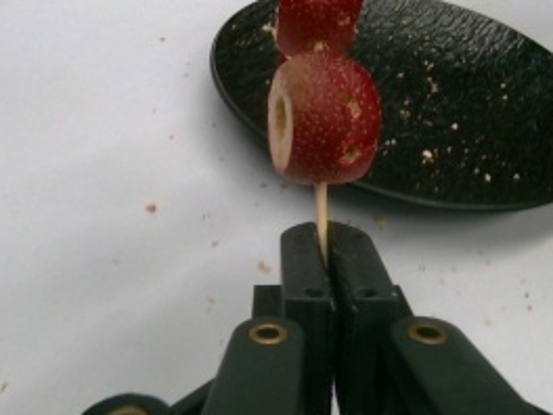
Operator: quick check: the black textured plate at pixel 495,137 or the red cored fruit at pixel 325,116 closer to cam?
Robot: The red cored fruit.
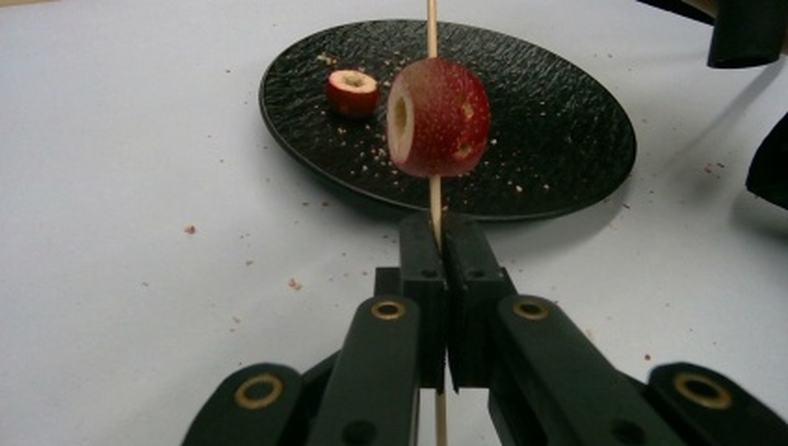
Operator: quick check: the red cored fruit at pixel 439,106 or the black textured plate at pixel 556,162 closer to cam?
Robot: The red cored fruit.
